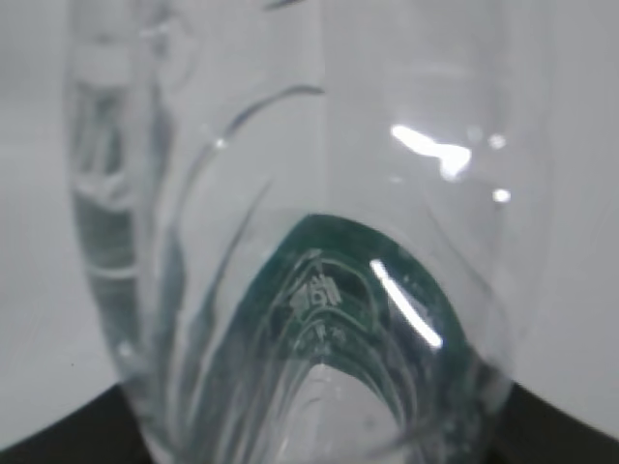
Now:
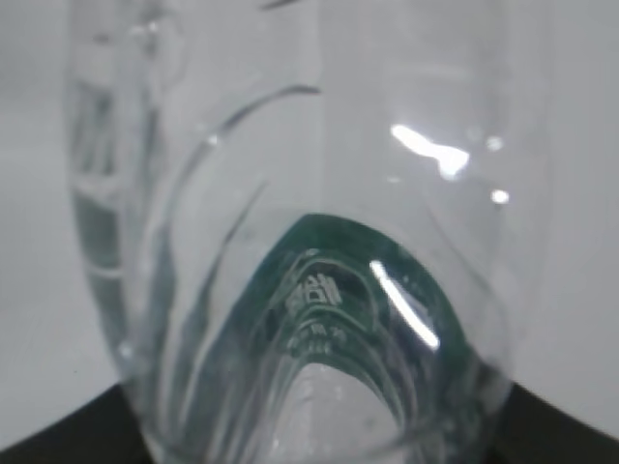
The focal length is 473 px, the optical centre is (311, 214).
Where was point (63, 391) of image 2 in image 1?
[60, 391]
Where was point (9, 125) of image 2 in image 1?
[1, 124]
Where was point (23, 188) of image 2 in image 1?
[17, 188]
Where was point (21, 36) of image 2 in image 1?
[13, 34]
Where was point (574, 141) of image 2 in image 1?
[567, 135]
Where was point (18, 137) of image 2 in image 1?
[11, 137]
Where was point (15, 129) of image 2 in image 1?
[8, 128]
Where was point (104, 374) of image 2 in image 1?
[102, 373]
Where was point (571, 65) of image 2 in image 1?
[563, 59]
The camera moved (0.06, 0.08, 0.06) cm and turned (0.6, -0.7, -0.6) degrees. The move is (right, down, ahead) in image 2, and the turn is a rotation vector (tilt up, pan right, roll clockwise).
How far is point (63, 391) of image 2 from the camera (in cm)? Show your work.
In image 1: (60, 391)
Lens distortion: small
With the camera's turn undone = (60, 391) rotated by (-0.6, 0.7, 0.6) degrees = (65, 393)
Parallax in x = 65 - 63 = 2 px, too small to triangulate
Estimated depth ~ 23.9 cm
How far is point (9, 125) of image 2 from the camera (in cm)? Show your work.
In image 1: (1, 124)
Lens distortion: small
With the camera's turn undone = (1, 124) rotated by (-0.6, 0.7, 0.6) degrees = (11, 127)
Parallax in x = 11 - 9 = 2 px, too small to triangulate
Estimated depth ~ 18.7 cm
